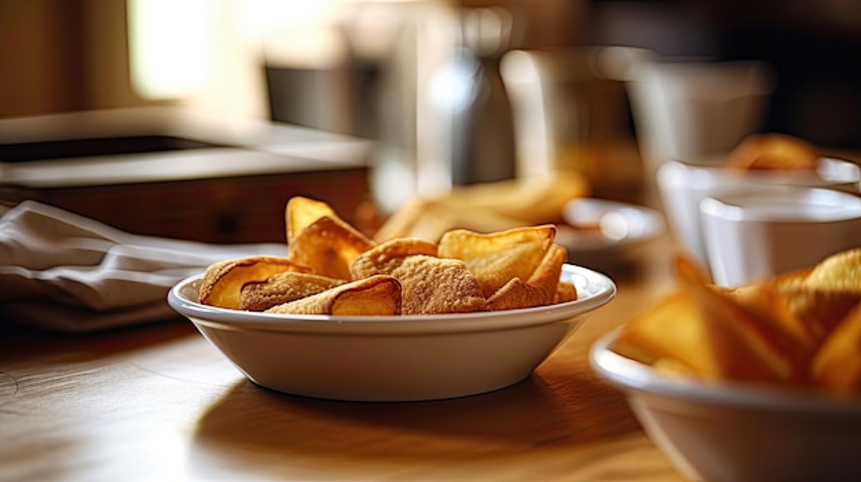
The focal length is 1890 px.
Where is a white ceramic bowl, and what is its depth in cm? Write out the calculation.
Pixel: (391, 343)
Edges: (176, 311), (614, 294)
Apparent span = √((614 - 176)² + (311 - 294)²) = 438 px
Actual span ≈ 16.7 cm
Depth = focal length · actual span / apparent span = 1890 · 16.7 / 438 = 72.1 cm
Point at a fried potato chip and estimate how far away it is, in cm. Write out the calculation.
Pixel: (743, 333)
Edges: (674, 268), (801, 382)
Apparent span = √((801 - 674)² + (382 - 268)²) = 171 px
Actual span ≈ 5.2 cm
Depth = focal length · actual span / apparent span = 1890 · 5.2 / 171 = 57.5 cm
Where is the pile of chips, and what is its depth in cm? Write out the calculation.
Pixel: (391, 271)
Edges: (204, 276), (561, 268)
Apparent span = √((561 - 204)² + (276 - 268)²) = 357 px
Actual span ≈ 14.1 cm
Depth = focal length · actual span / apparent span = 1890 · 14.1 / 357 = 74.6 cm
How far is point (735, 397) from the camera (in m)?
0.550
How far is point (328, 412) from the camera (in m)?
0.718
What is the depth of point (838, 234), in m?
0.869
